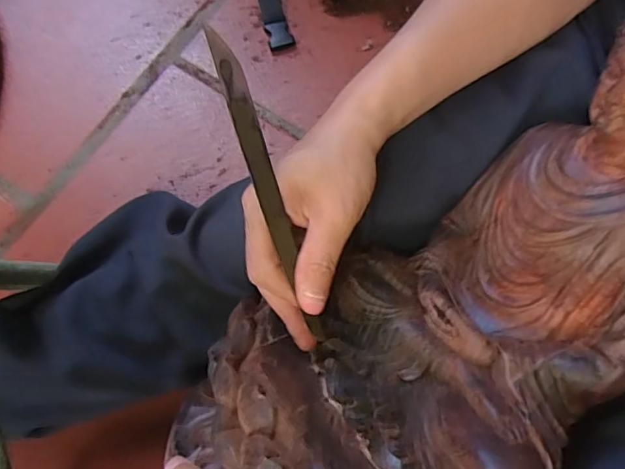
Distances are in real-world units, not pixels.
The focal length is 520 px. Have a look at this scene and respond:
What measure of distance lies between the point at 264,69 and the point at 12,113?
0.280 meters

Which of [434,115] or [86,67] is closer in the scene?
[434,115]

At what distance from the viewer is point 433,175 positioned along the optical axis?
34.9cm

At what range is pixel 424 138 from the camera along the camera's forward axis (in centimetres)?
33.7

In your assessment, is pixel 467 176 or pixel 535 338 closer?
pixel 535 338

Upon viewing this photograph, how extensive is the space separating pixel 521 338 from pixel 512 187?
0.282 feet

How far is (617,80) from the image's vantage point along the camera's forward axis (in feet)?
0.806

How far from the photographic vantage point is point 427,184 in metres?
0.351

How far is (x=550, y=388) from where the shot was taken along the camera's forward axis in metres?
0.269

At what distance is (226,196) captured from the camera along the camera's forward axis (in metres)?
0.397

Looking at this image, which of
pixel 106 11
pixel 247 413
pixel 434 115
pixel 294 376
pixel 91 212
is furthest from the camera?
pixel 106 11

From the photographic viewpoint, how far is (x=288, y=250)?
285 millimetres

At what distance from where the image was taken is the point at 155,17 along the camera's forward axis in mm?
600

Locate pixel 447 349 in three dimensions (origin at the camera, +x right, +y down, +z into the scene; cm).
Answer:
(7.5, 6.4, 29.0)

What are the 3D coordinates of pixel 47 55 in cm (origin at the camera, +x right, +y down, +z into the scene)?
(-29.8, -20.1, 58.2)

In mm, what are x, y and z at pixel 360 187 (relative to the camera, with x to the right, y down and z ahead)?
(26, -26, 285)

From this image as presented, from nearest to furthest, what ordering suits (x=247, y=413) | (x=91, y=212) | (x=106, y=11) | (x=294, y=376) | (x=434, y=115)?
1. (x=247, y=413)
2. (x=294, y=376)
3. (x=434, y=115)
4. (x=91, y=212)
5. (x=106, y=11)

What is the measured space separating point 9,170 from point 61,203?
66 millimetres

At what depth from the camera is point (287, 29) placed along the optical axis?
23.43 inches

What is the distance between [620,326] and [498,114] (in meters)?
0.146

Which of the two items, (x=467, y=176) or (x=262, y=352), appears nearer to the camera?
(x=262, y=352)

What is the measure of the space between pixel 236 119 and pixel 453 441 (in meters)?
0.192

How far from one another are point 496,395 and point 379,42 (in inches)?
17.44
